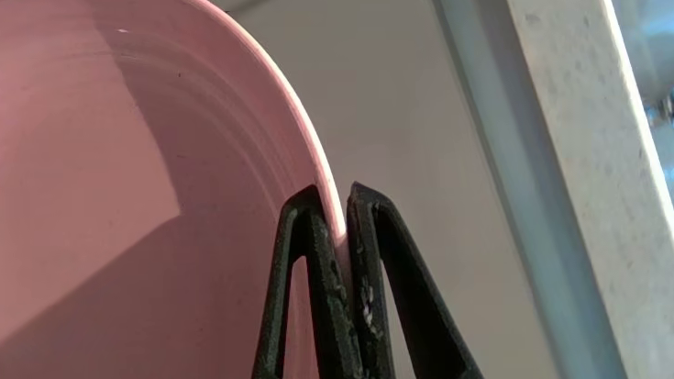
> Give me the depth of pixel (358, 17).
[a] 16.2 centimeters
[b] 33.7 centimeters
b
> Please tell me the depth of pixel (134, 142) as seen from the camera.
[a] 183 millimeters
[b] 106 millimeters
a
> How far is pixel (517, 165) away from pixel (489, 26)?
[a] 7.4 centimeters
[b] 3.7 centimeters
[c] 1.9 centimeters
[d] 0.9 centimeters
a
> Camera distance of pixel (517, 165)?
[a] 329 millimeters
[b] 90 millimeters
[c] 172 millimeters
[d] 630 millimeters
a
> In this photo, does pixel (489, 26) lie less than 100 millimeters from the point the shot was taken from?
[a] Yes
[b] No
b
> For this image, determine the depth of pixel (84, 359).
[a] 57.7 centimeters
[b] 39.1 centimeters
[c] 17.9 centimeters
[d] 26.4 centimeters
c
